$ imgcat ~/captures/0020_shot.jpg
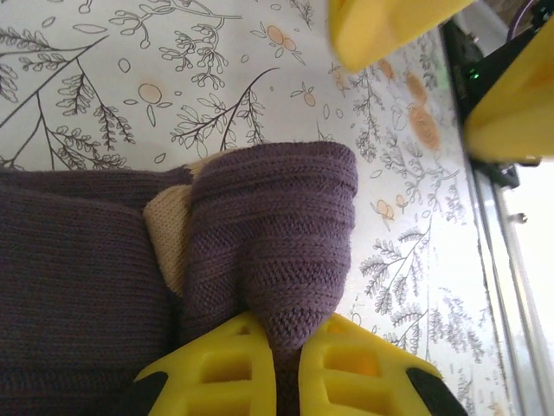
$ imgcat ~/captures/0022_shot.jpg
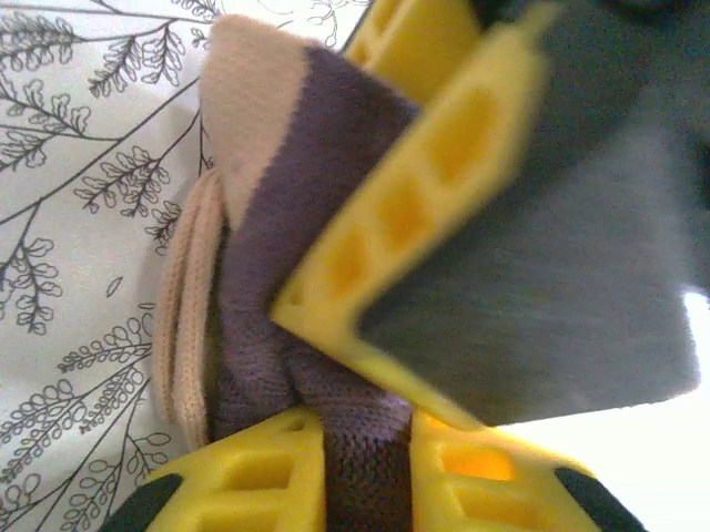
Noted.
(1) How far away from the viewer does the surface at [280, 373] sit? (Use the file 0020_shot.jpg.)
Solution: 71 millimeters
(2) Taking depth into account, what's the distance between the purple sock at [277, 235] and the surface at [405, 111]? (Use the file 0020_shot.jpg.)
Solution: 212 millimeters
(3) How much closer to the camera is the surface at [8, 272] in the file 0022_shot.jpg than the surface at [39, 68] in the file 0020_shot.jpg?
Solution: 30 millimeters
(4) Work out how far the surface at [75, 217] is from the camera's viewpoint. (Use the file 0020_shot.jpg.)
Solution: 86 millimeters
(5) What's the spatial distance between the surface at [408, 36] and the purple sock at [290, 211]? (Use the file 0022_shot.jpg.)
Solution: 35 millimeters
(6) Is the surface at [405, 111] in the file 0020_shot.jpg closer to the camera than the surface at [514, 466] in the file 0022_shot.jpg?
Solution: no
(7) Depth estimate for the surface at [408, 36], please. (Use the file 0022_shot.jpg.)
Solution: 71 millimeters
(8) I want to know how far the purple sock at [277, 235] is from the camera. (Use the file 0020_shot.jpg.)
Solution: 79 millimeters
